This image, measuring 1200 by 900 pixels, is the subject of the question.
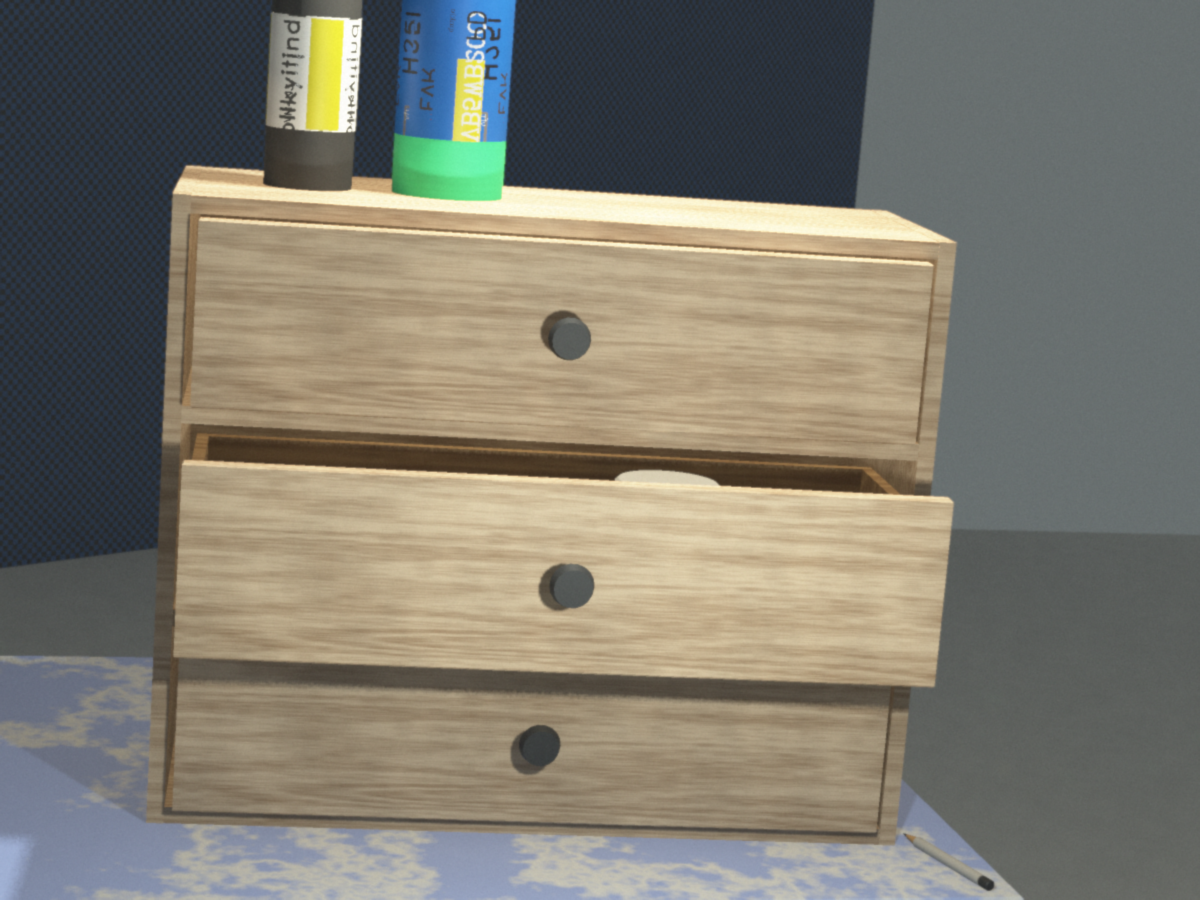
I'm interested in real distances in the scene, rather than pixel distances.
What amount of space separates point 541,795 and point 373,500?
0.906 feet

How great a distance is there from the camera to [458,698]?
5.428ft

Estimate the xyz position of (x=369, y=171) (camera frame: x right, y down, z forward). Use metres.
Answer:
(-0.557, -0.673, 6.017)

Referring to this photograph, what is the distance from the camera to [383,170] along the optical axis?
6.047m

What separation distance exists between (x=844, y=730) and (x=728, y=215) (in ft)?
1.187

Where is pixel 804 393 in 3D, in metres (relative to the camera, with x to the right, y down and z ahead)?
(0.135, -0.037, 1.641)

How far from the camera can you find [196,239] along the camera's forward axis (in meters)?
1.724

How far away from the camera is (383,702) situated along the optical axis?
1.649 m

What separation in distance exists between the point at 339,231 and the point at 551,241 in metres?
0.136

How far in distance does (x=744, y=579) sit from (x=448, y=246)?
0.935 ft

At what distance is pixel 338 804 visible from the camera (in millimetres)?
1659

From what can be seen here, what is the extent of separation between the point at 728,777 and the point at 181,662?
37.5 centimetres

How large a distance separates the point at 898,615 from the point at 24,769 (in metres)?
0.628

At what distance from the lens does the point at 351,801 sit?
1.660 metres

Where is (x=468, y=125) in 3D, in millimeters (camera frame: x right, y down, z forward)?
(-88, -217, 1667)

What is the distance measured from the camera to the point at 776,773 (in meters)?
1.692

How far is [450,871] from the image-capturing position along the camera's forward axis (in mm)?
1612

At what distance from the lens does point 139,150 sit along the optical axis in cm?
554.5

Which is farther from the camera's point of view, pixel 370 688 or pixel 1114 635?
pixel 1114 635

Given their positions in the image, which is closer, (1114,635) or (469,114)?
(469,114)
